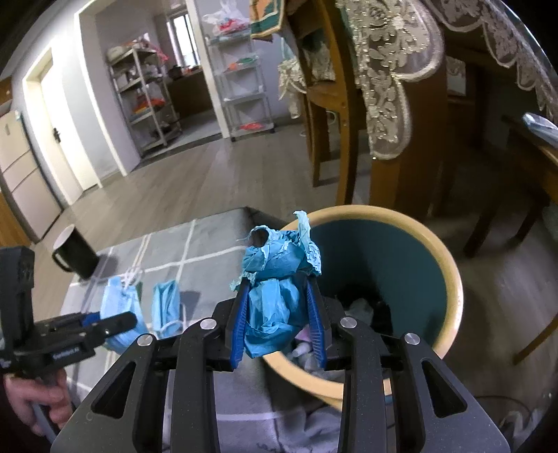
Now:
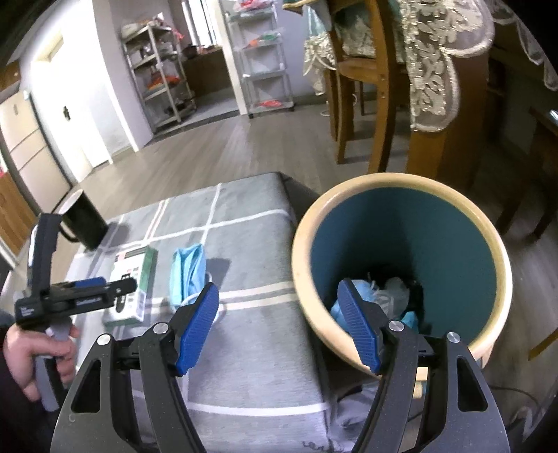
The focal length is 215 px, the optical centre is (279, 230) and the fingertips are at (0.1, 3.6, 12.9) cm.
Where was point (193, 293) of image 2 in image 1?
[170, 320]
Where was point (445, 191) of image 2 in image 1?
[397, 219]
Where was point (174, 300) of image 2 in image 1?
[155, 326]
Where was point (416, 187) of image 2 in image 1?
[370, 218]
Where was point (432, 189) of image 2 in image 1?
[385, 218]
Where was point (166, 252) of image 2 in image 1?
[149, 284]
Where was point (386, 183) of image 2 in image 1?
[342, 215]
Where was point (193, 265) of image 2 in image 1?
[169, 298]
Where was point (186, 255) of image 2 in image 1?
[163, 289]
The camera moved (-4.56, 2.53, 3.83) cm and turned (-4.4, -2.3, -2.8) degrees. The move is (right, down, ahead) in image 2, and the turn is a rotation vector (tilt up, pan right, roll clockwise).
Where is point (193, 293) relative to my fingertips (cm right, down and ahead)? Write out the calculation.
Match in image 1: (170, 320)
Lens distortion: too large to triangulate
Depth by eye: about 21.5 cm
Right of the camera: about -9.4 cm
Down from the camera: about 6.8 cm
Offset = (right, down, depth) - fingertips = (-9.4, 6.8, 21.5) - (0.1, 3.6, 12.9) = (-9.5, 3.2, 8.6) cm
Between the fingers? no
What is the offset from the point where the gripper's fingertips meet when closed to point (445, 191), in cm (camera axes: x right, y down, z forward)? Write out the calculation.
Match in image 1: (397, 219)
Lens distortion: too large to triangulate
Depth by eye: about 22.6 cm
Right of the camera: about 22.6 cm
Down from the camera: about -5.3 cm
Offset = (right, down, depth) - fingertips = (22.6, -5.3, 22.6) - (0.1, 3.6, 12.9) = (22.5, -8.9, 9.7) cm
Between the fingers? no
